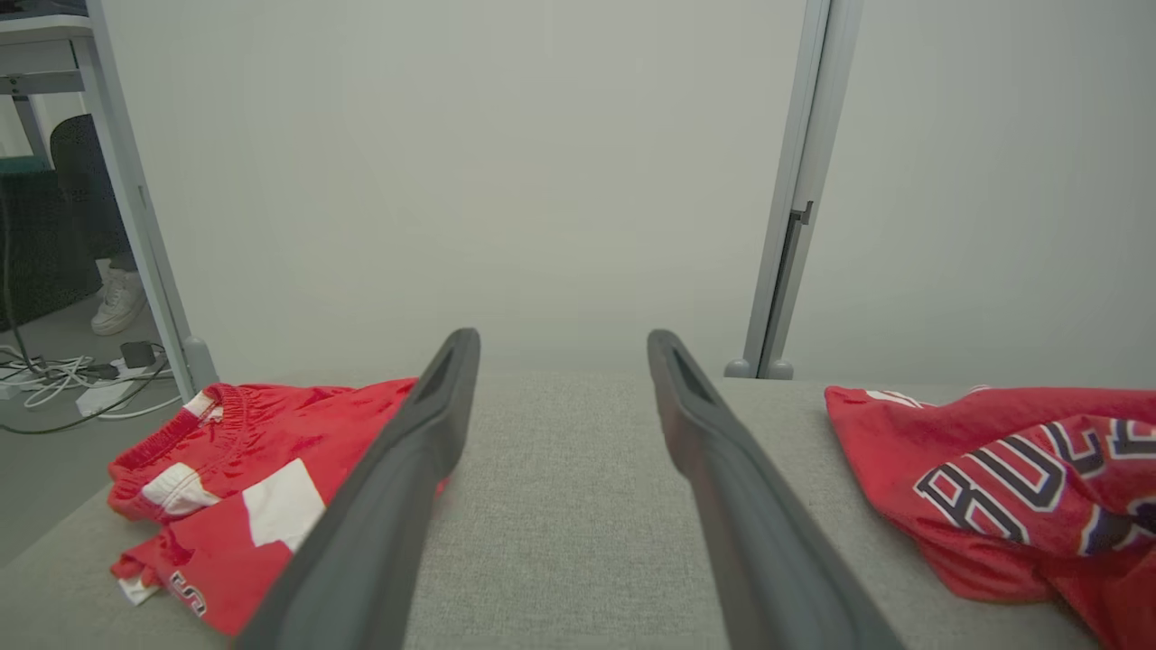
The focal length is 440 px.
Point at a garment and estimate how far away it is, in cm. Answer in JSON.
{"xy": [1009, 475], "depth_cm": 21.4}
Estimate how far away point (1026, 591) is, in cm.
21.0
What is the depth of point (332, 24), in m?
0.582
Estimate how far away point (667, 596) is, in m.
0.228
